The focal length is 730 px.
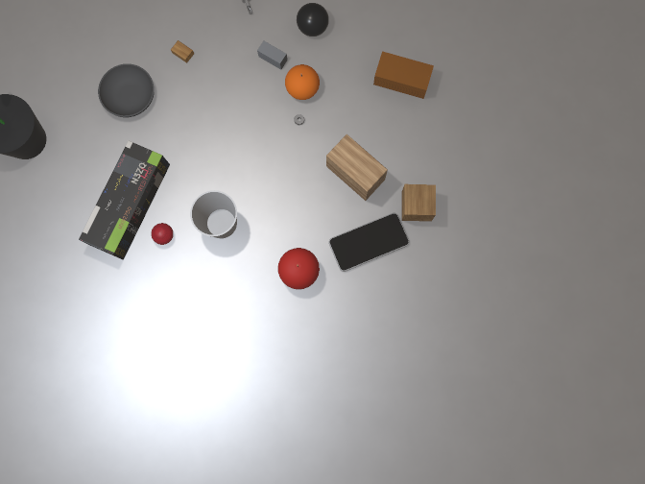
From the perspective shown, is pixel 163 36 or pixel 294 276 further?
pixel 163 36

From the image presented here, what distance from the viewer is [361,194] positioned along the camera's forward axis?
1.44 metres

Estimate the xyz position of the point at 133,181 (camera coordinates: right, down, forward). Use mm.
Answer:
(-361, -117, 1408)

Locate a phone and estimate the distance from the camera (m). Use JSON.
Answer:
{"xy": [369, 242], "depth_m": 1.443}

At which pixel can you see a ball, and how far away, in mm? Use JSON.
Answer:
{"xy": [162, 233], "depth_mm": 1418}

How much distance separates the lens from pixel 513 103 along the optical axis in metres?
1.50

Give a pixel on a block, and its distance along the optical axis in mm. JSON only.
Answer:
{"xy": [356, 167], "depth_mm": 1393}

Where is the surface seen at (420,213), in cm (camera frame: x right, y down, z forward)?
(18.8, -5.4, 139.8)

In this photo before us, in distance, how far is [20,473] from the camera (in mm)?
1388

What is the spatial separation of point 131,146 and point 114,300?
0.30 meters

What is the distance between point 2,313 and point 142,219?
1.067 feet

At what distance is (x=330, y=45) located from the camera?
4.992 feet

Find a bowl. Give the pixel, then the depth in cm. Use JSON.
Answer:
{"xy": [126, 90], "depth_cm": 150.8}

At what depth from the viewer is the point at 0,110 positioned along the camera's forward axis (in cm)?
139.9

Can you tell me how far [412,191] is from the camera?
140.5cm

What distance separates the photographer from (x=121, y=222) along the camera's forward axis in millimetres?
1395

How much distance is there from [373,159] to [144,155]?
17.39 inches

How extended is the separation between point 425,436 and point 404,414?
57 millimetres

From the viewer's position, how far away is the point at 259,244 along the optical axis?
4.770 feet
